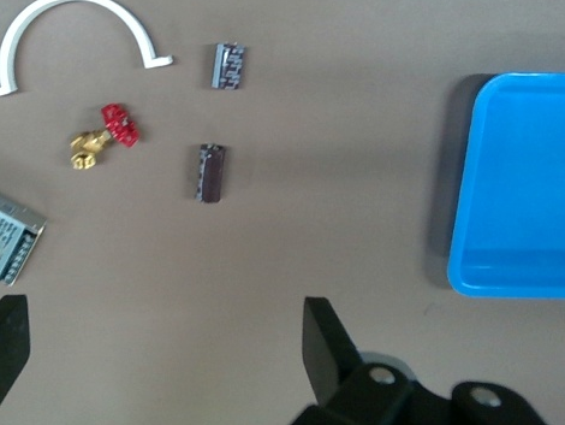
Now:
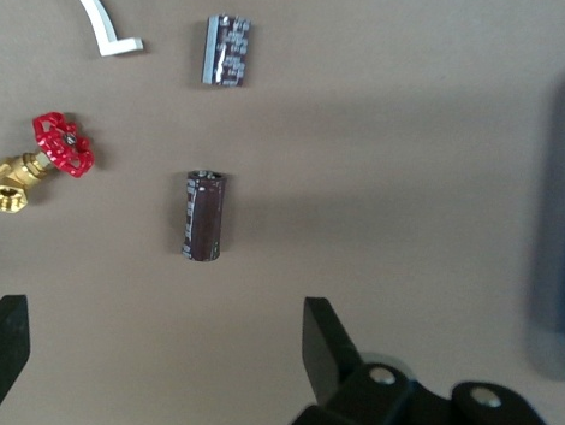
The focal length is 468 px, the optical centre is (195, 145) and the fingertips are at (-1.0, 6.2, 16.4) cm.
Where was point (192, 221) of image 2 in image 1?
[202, 177]
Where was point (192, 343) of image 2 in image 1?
[201, 258]
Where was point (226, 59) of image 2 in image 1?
[227, 72]
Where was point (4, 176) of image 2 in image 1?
[80, 145]
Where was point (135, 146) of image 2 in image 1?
[165, 126]
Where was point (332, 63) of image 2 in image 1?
[299, 73]
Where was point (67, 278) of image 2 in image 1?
[118, 214]
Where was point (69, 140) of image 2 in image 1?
[123, 123]
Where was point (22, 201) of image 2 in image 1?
[91, 162]
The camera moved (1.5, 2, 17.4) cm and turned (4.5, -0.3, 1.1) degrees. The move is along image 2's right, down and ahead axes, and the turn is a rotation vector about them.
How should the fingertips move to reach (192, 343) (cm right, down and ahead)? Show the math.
Same point in image 1: (201, 258)
Lens distortion: small
Without the rotation = (201, 258) rotated by (-4.5, 0.3, -1.1) degrees = (206, 298)
Shift in y = 298 − 343 = -45 px
Pixels from centre = 298 − 145 = 153 px
Depth = (focal length × move down − pixels from centre × move ahead) / shift = (468 × 2 − 153 × 17.4) / (-45) = (936 − 2662.2) / (-45) = -1726.2 / (-45) = 38.4 cm
Right of the camera = (x − centre x) × depth / focal length = (192 − 195) × 38.4 / 468 = -0.2 cm
Down from the camera = (y − centre y) × depth / focal length = (343 − 145) × 38.4 / 468 = 16.2 cm
From the fingertips = (right, down, depth) − fingertips = (-0.2, 16.2, 38.4) − (-1.0, 6.2, 16.4) = (0.8, 10.0, 22.0) cm
Between the fingers? no
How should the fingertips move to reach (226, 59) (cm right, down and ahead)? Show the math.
Same point in image 1: (227, 72)
Lens distortion: small
Without the rotation = (227, 72) rotated by (-4.5, 0.3, -1.1) degrees = (228, 109)
Shift in y = 109 − 59 = 50 px
Pixels from centre = 109 − 145 = -36 px
Depth = (focal length × move down − pixels from centre × move ahead) / shift = (468 × 2 − (-36) × 17.4) / 50 = (936 − (-626.4)) / 50 = 1562.4 / 50 = 31.2 cm
Right of the camera = (x − centre x) × depth / focal length = (226 − 195) × 31.2 / 468 = 2.1 cm
Down from the camera = (y − centre y) × depth / focal length = (59 − 145) × 31.2 / 468 = -5.7 cm
From the fingertips = (right, down, depth) − fingertips = (2.1, -5.7, 31.2) − (-1.0, 6.2, 16.4) = (3.1, -11.9, 14.8) cm
Between the fingers? no
